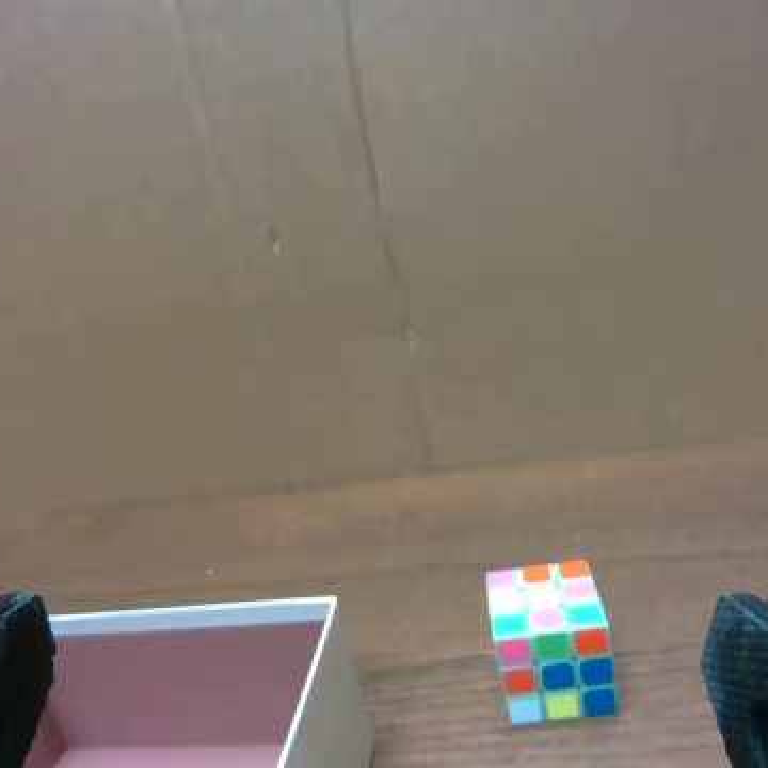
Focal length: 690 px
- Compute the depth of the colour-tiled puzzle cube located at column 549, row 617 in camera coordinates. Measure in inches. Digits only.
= 13.6
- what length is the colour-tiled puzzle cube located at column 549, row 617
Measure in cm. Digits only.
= 7.7
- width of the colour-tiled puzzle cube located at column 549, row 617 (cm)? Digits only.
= 5.5
